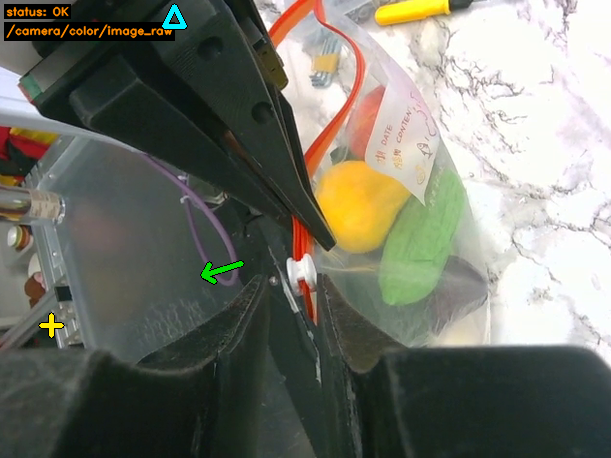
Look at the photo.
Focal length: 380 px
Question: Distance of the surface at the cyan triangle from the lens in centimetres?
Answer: 10.1 centimeters

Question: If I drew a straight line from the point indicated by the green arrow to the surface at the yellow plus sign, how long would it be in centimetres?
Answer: 45.6 centimeters

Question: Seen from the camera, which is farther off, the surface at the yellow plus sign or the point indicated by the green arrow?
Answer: the surface at the yellow plus sign

